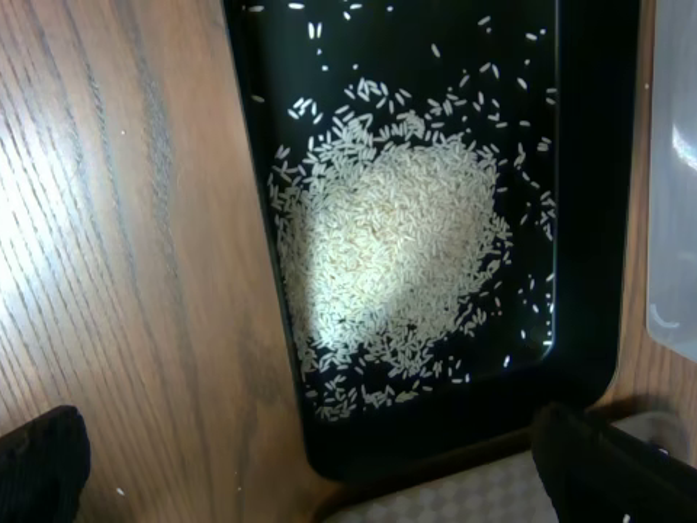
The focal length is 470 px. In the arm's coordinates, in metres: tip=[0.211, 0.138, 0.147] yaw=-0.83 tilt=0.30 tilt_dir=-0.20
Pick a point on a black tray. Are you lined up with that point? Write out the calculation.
Black tray: at (366, 445)
Where the gripper would land: (231, 244)
Error right in the image ≈ 0.074 m
Error up in the image ≈ -0.123 m
Image right, in the arm's axes = (cos(yaw), sin(yaw)) = (cos(-0.83), sin(-0.83)) = (0.675, -0.738)
Image up, in the arm's axes = (-sin(yaw), cos(yaw)) = (0.738, 0.675)
Move = error right * image right + error up * image up = 0.074 * (0.675, -0.738) + (-0.123) * (0.738, 0.675) = (-0.041, -0.138) m
Target = tip + move = (0.211, 0.138) + (-0.041, -0.138) = (0.170, 0.000) m
Length of the move = sqrt((-0.041)^2 + (-0.138)^2) = 0.144 m
Lined up (within 0.02 m)? 0.144 >= 0.02, so no
